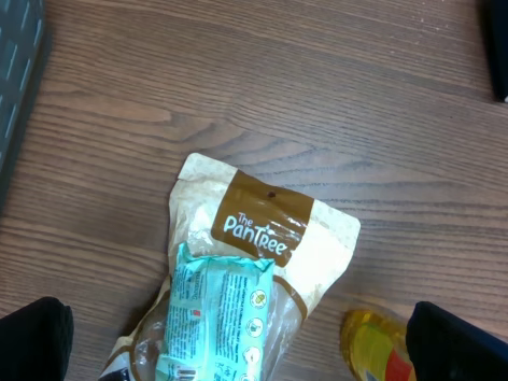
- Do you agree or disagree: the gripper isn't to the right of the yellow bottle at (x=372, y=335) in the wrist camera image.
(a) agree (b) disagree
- a
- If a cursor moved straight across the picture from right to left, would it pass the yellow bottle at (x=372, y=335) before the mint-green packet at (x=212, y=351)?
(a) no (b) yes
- b
